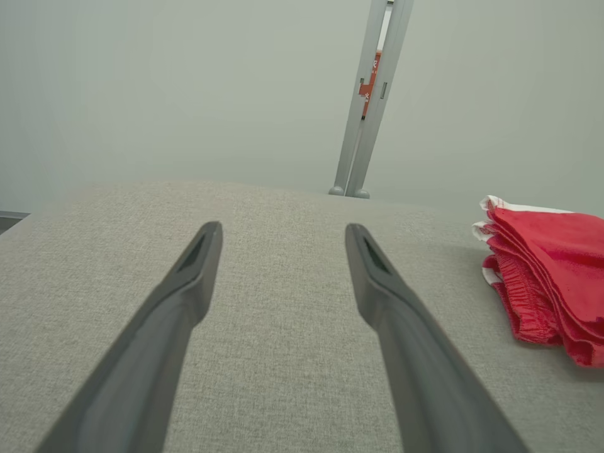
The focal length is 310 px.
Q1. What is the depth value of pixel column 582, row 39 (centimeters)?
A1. Roughly 64.6 centimeters.

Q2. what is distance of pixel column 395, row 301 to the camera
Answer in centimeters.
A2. Roughly 7.8 centimeters.

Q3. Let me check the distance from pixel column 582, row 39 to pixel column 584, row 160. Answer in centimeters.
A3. Roughly 29.7 centimeters.

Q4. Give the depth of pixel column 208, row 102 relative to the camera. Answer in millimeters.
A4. Roughly 681 millimeters.

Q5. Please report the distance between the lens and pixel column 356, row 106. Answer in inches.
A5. Roughly 27.7 inches.

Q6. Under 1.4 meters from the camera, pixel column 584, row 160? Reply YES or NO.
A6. YES.

